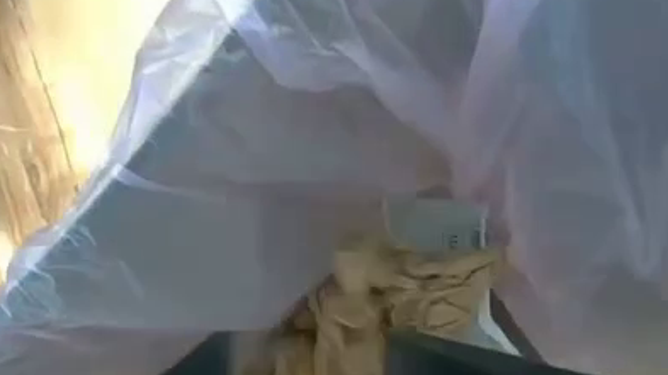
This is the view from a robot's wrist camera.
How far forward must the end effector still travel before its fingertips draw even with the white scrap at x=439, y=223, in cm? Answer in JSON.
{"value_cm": 9.4}
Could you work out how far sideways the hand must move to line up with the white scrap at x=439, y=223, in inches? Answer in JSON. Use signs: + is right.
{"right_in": 2.2}
